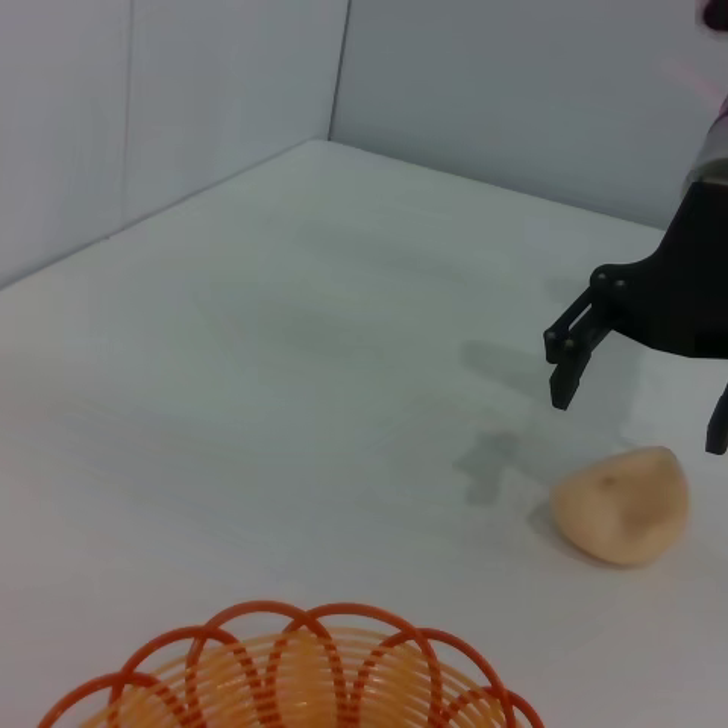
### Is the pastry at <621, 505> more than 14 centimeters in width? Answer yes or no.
no

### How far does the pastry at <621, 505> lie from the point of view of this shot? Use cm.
about 43.5 centimeters

